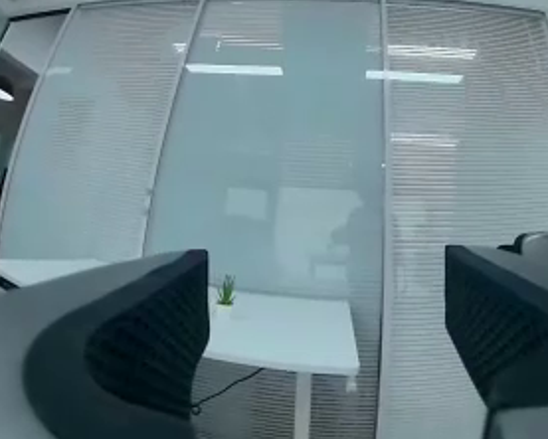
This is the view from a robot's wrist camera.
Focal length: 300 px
The offset in depth of the point at (x=165, y=119) relative to the point at (x=440, y=277) is 0.8 feet.
In camera coordinates, the point at (x=477, y=125) has a depth of 3.8 feet.
The camera's distance to the point at (x=84, y=87) is greater than its distance to the point at (x=456, y=111) by 1.4 feet.
The image puts the point at (x=91, y=105) at a depth of 5.2 feet.
The scene depth at the point at (x=135, y=190) is 4.9 feet.
